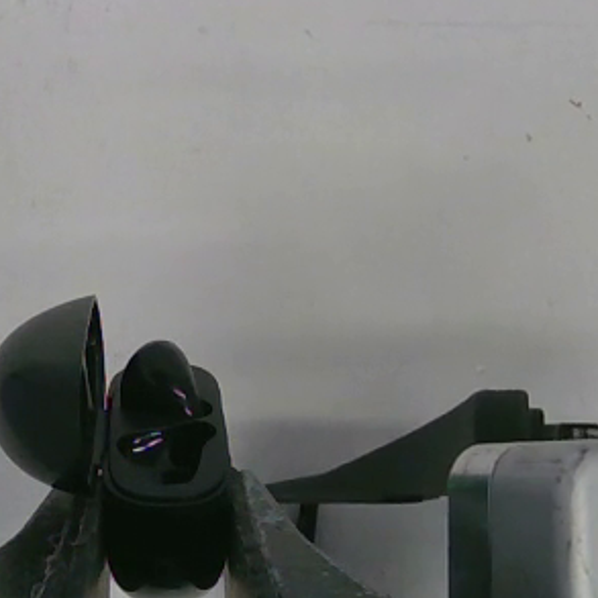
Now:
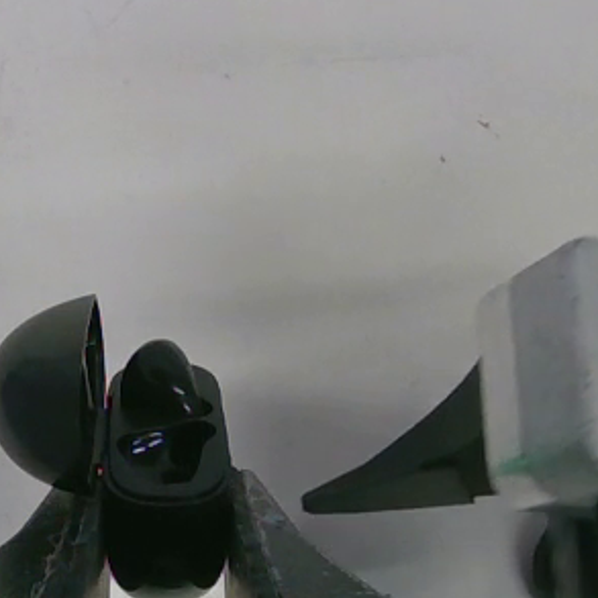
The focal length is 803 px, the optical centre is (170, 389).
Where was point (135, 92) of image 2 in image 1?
[210, 42]
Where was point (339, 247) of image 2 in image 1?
[413, 224]
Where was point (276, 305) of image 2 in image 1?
[341, 279]
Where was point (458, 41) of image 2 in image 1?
[555, 14]
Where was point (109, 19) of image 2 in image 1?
out of view
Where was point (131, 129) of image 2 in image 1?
[202, 81]
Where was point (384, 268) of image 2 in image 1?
[458, 250]
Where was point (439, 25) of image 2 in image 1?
out of view
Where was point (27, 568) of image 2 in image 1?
on the gripper
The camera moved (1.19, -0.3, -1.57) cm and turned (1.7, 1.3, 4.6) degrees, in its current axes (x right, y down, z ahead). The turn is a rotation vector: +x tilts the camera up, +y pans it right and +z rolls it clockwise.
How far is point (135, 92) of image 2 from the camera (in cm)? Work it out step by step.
Same point in image 1: (210, 42)
Lens distortion: small
With the camera's turn undone = (210, 42) rotated by (-1.7, -1.3, -4.6) degrees = (165, 69)
Disparity in x = 165 - 135 = 30 px
Pixels from centre = 165 - 170 = -5 px
Depth = (focal length · move right - pixels from centre · move ahead) / disparity = (803 · 1.19 - (-5) · (-1.57)) / 30 = (955.57 - 7.85) / 30 = 947.72 / 30 = 31.6 cm
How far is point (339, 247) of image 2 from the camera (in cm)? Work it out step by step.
Same point in image 1: (413, 224)
Lens distortion: small
With the camera's turn undone = (413, 224) rotated by (-1.7, -1.3, -4.6) degrees = (379, 232)
Disparity in x = 379 - 339 = 40 px
Pixels from centre = 379 - 170 = 209 px
Depth = (focal length · move right - pixels from centre · move ahead) / disparity = (803 · 1.19 - 209 · (-1.57)) / 40 = (955.57 - (-328.13)) / 40 = 1283.7 / 40 = 32.1 cm
